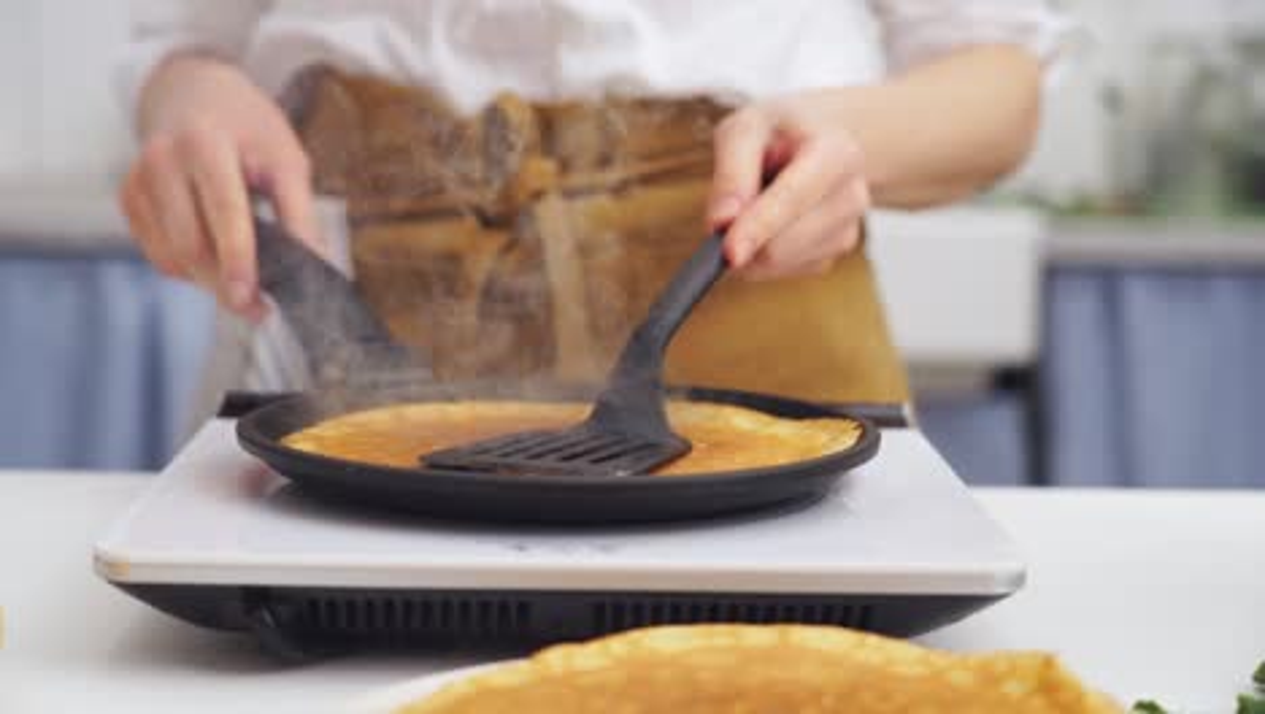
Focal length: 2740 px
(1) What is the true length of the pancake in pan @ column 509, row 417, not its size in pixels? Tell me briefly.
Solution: close to 22.7 cm
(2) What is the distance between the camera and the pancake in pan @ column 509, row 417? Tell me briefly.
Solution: Depth: 113.9 cm.
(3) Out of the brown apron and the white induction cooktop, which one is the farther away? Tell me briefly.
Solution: Looks like the brown apron.
